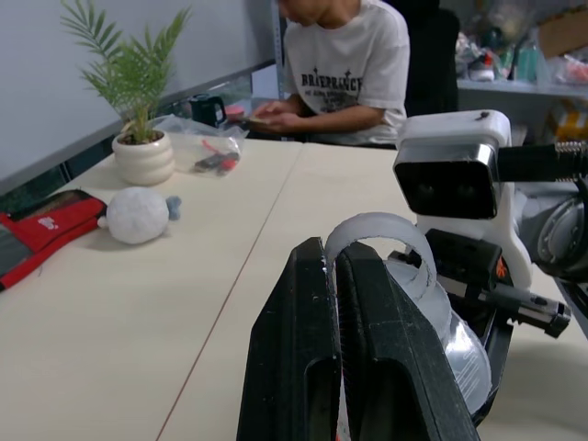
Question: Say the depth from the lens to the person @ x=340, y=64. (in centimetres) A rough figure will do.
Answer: 101 centimetres from the camera.

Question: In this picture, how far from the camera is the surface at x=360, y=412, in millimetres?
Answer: Somewhere near 64 millimetres.

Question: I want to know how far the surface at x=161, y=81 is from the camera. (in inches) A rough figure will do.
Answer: 24 inches.

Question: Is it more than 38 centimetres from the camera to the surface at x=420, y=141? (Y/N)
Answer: N

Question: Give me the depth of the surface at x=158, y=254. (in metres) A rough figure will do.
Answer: Around 0.49 metres.

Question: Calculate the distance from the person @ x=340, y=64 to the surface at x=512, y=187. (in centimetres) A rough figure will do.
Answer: It comes to 94 centimetres.

